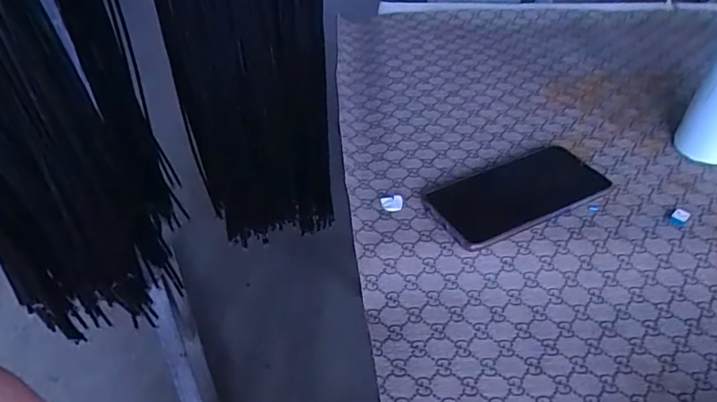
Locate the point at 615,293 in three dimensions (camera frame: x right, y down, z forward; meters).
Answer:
(0.194, 0.069, 0.391)

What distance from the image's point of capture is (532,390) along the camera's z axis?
1.133ft

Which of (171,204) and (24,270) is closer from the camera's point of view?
(24,270)

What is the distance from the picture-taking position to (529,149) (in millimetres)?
502

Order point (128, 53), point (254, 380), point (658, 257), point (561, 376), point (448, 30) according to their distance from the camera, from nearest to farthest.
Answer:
point (561, 376)
point (658, 257)
point (448, 30)
point (128, 53)
point (254, 380)

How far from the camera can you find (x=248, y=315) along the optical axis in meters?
1.240

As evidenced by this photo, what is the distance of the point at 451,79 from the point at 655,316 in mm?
332

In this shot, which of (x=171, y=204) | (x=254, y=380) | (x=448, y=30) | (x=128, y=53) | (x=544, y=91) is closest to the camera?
(x=544, y=91)

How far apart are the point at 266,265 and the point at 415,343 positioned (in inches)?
38.63

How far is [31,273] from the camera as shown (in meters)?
0.712

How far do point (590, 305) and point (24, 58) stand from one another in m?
0.559

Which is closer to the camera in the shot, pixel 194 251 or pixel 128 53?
pixel 128 53

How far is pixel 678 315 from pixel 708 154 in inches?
7.31

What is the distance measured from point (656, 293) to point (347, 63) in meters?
0.417

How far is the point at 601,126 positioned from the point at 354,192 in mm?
267

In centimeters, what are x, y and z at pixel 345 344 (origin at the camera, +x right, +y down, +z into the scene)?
(-2.9, 31.9, 115.0)

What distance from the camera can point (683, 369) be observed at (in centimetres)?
35.1

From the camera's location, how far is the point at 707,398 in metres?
0.335

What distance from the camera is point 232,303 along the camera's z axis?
126.3 centimetres

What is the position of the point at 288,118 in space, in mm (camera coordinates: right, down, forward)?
(-122, -144, 901)

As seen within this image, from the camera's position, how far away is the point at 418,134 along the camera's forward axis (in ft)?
1.708

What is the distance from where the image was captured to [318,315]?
1208 mm

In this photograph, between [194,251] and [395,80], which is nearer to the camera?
[395,80]
